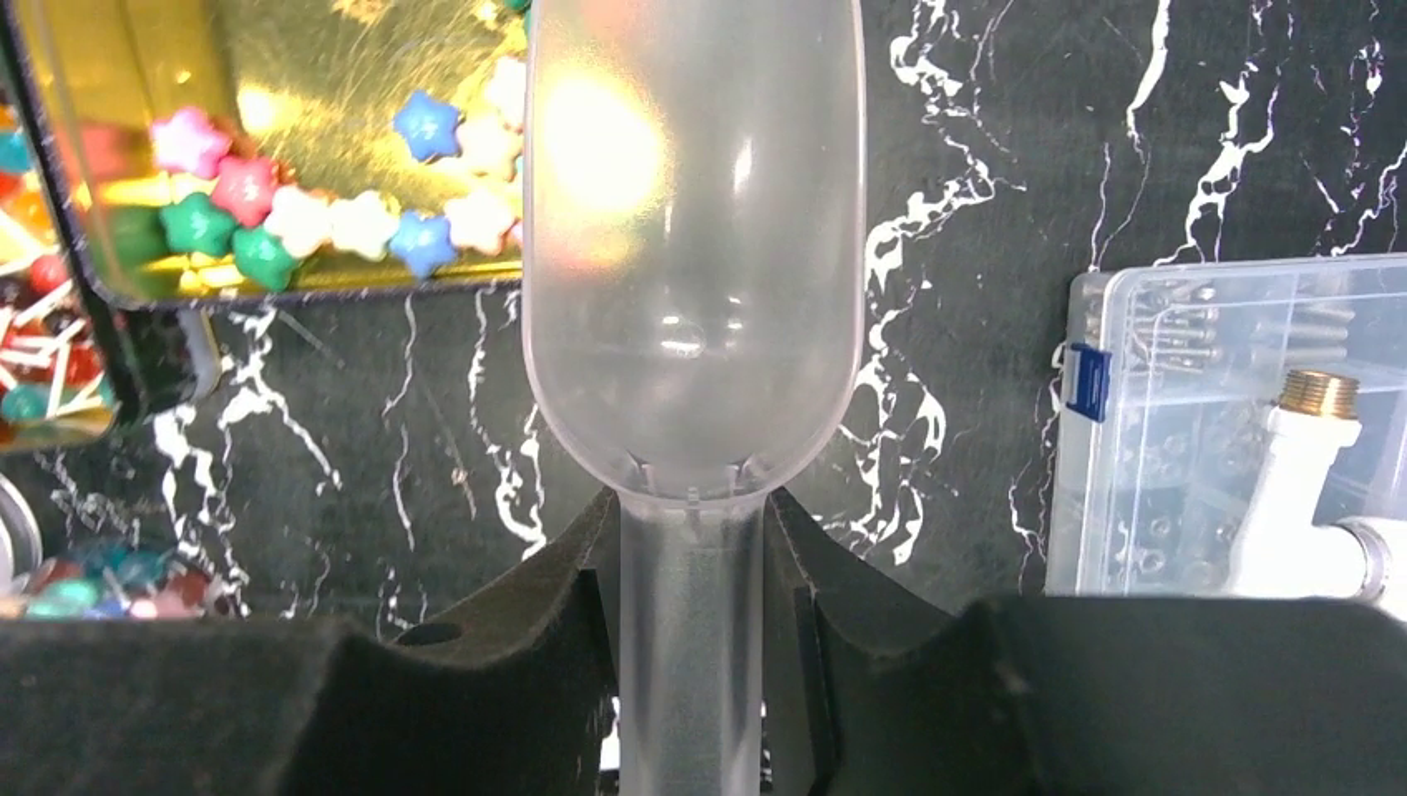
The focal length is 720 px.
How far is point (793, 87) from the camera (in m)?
0.130
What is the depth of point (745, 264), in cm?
12.7
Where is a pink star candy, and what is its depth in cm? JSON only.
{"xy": [188, 141], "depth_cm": 24.0}
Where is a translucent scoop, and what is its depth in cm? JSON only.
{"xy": [696, 178], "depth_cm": 12.7}
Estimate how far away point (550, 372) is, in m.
0.123
